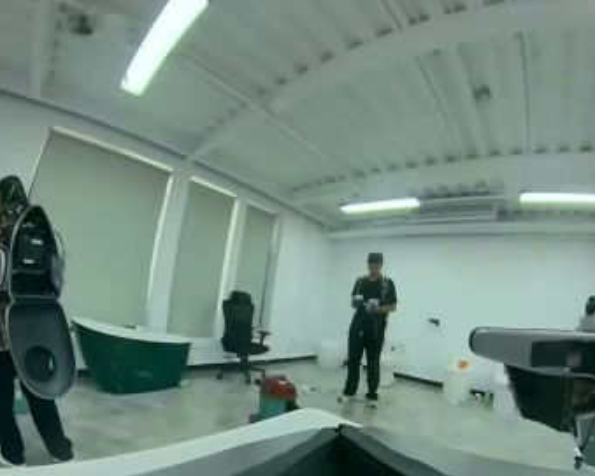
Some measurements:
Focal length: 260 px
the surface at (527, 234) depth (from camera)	307.3 cm.
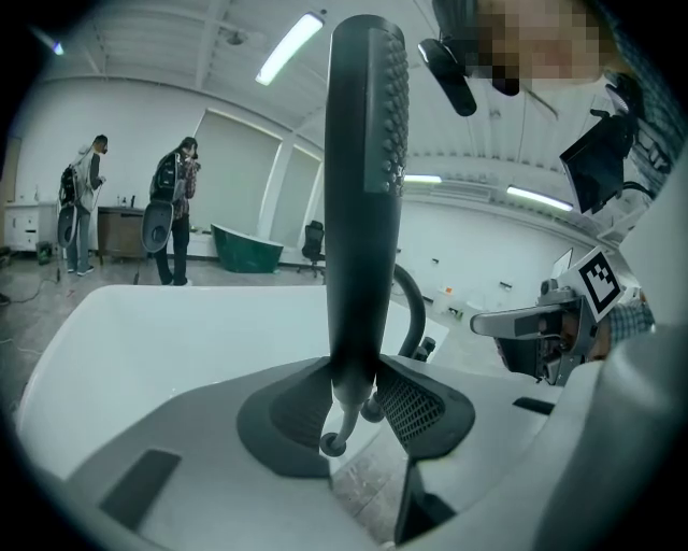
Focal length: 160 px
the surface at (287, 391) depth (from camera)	7.2 cm.
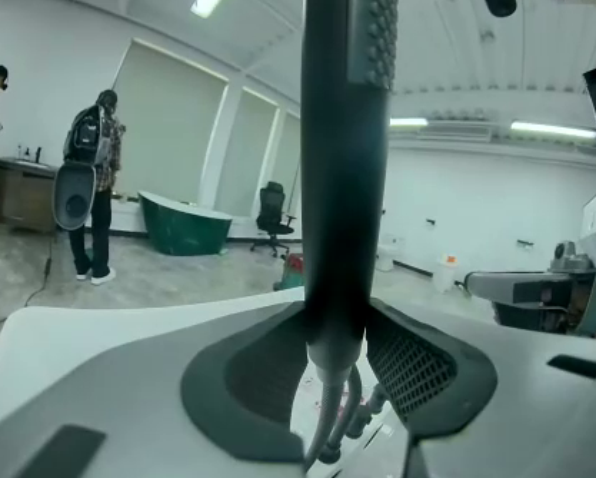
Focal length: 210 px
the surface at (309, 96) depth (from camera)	6.7 cm.
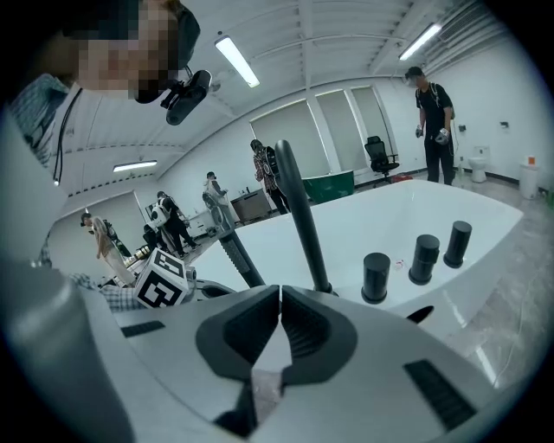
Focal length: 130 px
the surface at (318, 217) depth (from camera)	82.1 cm.
